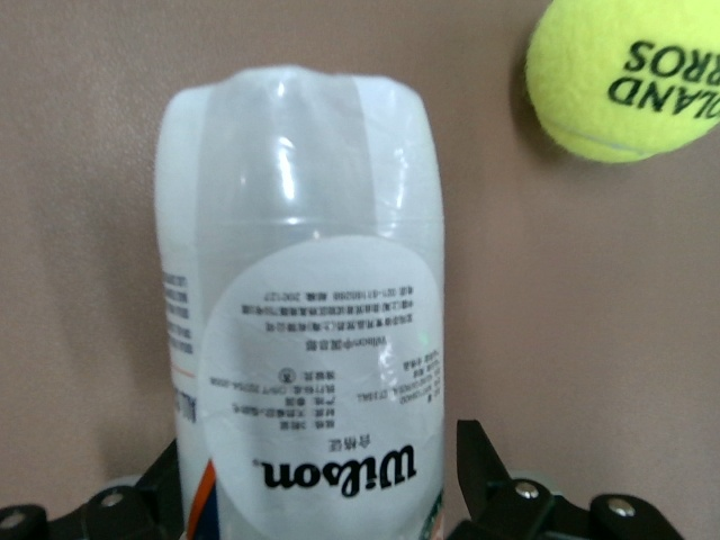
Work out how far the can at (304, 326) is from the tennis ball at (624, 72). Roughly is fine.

12 cm.

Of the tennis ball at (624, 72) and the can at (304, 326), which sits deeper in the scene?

The tennis ball.

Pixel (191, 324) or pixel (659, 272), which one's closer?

Pixel (191, 324).

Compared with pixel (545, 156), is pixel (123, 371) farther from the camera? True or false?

False.

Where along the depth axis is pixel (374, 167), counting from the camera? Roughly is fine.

9 cm.

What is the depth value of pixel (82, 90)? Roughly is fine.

13 cm.

